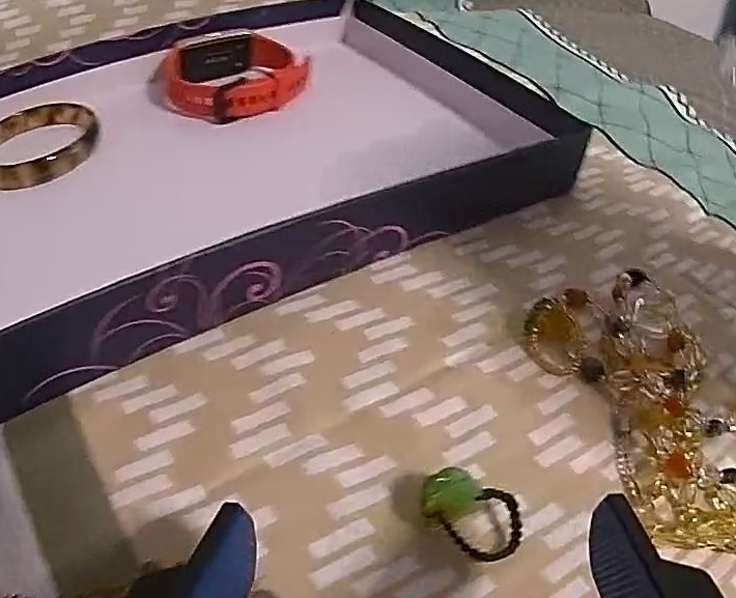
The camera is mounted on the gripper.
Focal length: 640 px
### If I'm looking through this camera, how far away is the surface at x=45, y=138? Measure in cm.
approx. 26.0 cm

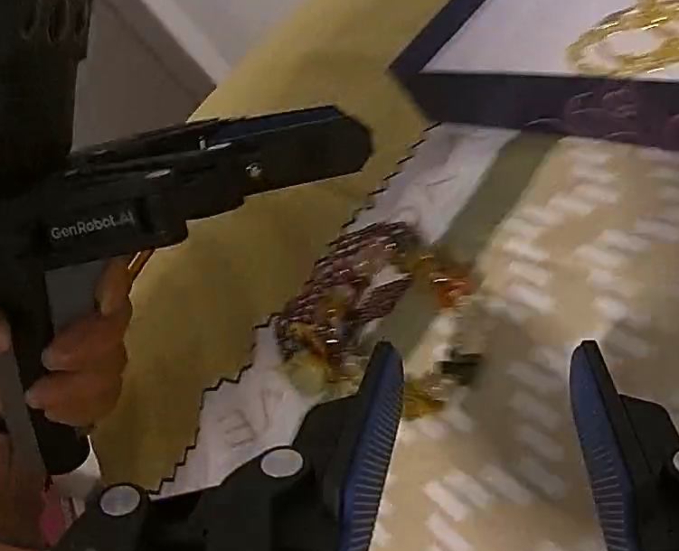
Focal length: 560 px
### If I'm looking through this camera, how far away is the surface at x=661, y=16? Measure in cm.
approx. 17.8 cm

